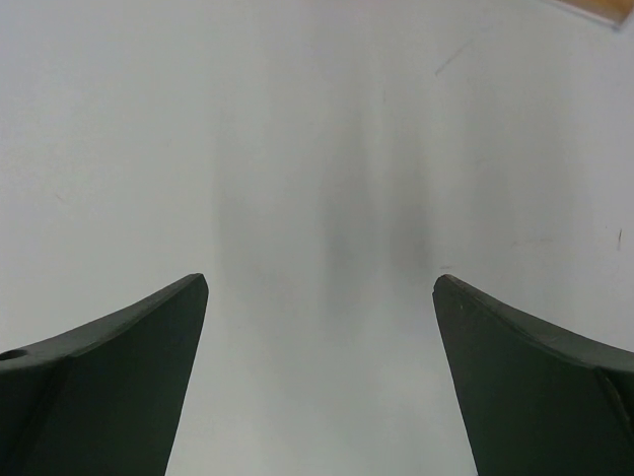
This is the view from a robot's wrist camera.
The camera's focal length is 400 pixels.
From where the picture was taken, the point at x=169, y=81 is about 330 mm away.
With the point at x=498, y=308 set to zero depth, the point at x=324, y=327 sits at 177 mm.
From where the picture was taken, the point at x=157, y=420 is about 108 mm away.
In this photo, of the point at x=359, y=432 and the point at x=86, y=214, the one closer to the camera is the point at x=359, y=432.
The distance between the lens and the point at x=283, y=422 is 287 mm.
The point at x=86, y=214 lies at a distance from the point at x=169, y=81 of about 136 mm.
